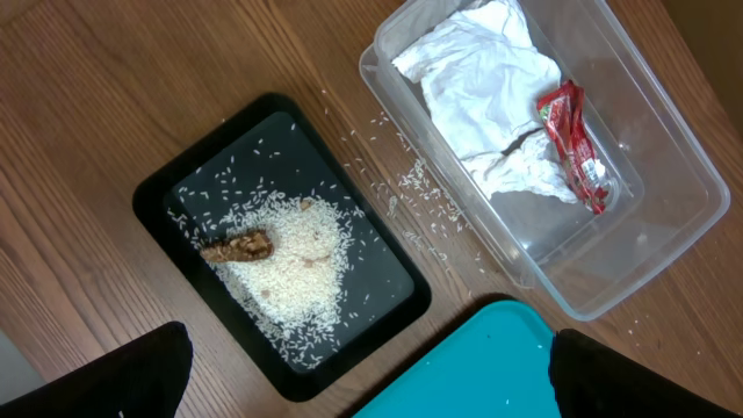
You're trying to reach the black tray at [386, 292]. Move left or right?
Right

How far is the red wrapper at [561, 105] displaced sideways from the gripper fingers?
Right: 0.190 m

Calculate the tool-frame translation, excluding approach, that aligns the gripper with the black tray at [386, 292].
Right: 0.013 m, then down: 0.191 m

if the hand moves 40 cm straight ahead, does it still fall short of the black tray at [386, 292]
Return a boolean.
False

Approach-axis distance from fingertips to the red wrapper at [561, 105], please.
Roughly 0.319 m

